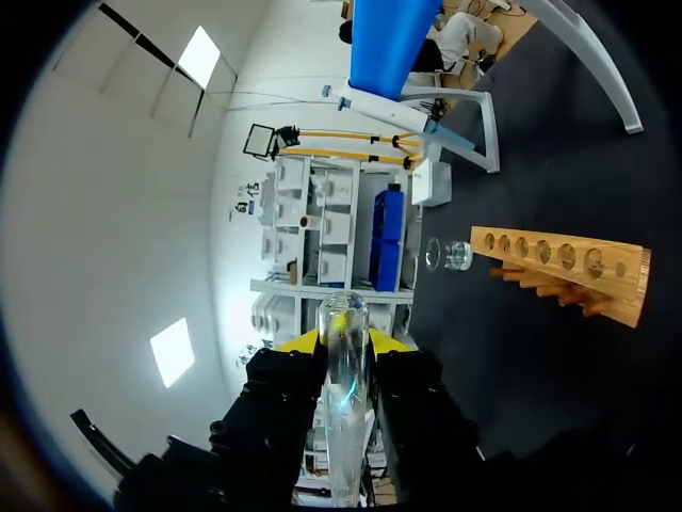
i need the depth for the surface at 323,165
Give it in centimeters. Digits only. 200.8
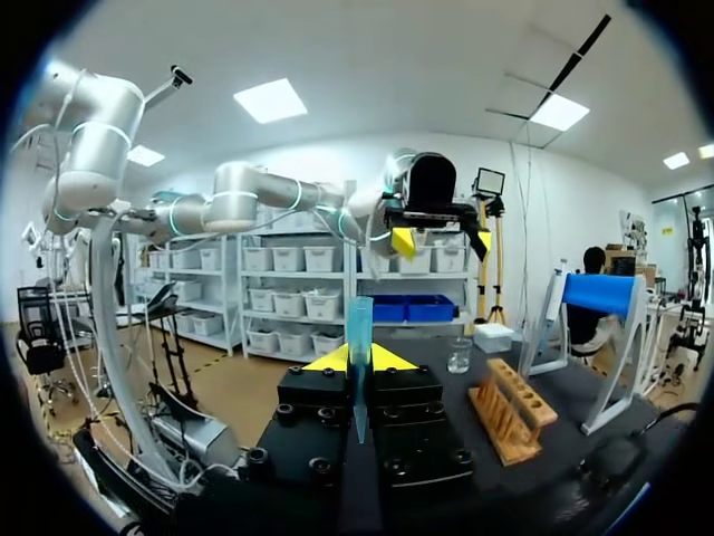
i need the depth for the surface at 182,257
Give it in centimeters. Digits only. 236.9
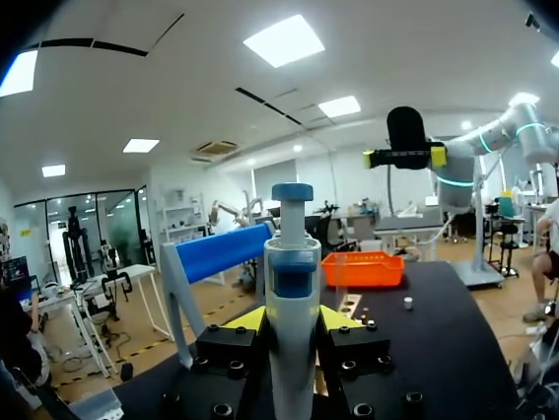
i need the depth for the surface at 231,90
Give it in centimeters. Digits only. 231.0
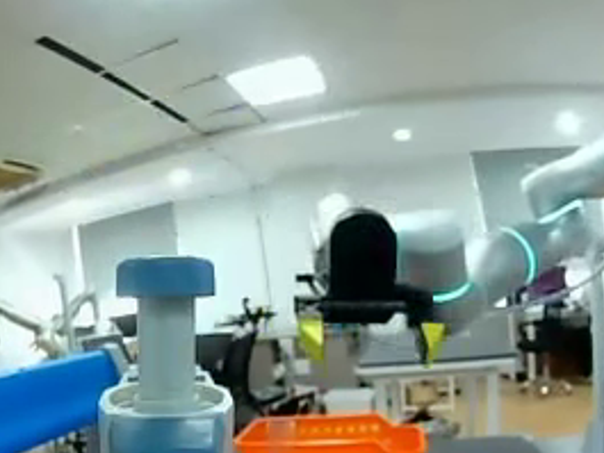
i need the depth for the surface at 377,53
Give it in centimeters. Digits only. 326.6
